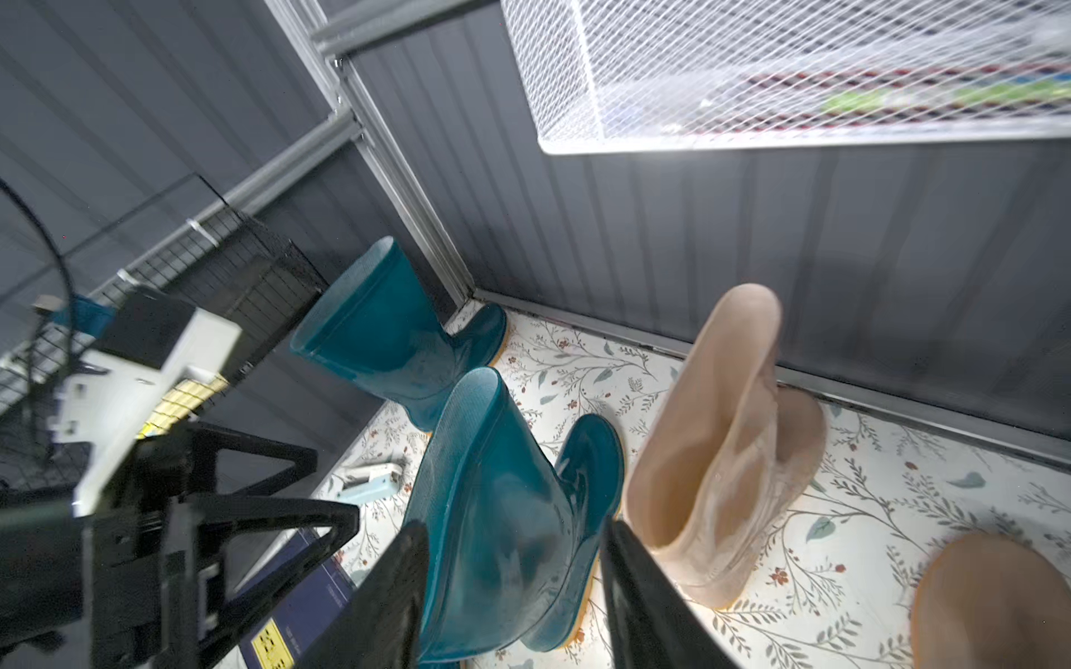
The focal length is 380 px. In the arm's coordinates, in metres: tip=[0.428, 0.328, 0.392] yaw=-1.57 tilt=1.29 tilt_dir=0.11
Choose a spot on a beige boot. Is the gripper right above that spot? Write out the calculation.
Beige boot: pixel (731, 456)
Spot straight below the gripper: below the image
Error right in the image ~ 0.077 m
Error up in the image ~ 0.070 m
Image right, in the arm's axes = (cos(yaw), sin(yaw)) = (cos(-1.57), sin(-1.57)) = (0.001, -1.000)
Image up, in the arm's axes = (-sin(yaw), cos(yaw)) = (1.000, 0.001)
Move = error right * image right + error up * image up = 0.077 * (0.001, -1.000) + 0.070 * (1.000, 0.001) = (0.070, -0.077) m
Target = tip + move = (0.428, 0.328) + (0.070, -0.077) = (0.498, 0.251) m
Distance to move = sqrt(0.070**2 + (-0.077)**2) = 0.104 m
Lined up (within 0.02 m)? 0.104 >= 0.02, so no
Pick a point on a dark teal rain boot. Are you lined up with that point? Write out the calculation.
Dark teal rain boot: pixel (370, 330)
Spot straight below the gripper: below the image
Error right in the image ~ -0.241 m
Error up in the image ~ 0.285 m
Image right, in the arm's axes = (cos(yaw), sin(yaw)) = (cos(-1.57), sin(-1.57)) = (0.001, -1.000)
Image up, in the arm's axes = (-sin(yaw), cos(yaw)) = (1.000, 0.001)
Move = error right * image right + error up * image up = -0.241 * (0.001, -1.000) + 0.285 * (1.000, 0.001) = (0.285, 0.241) m
Target = tip + move = (0.428, 0.328) + (0.285, 0.241) = (0.713, 0.569) m
Distance to move = sqrt(0.285**2 + 0.241**2) = 0.373 m
Lined up (within 0.02 m)? 0.373 >= 0.02, so no
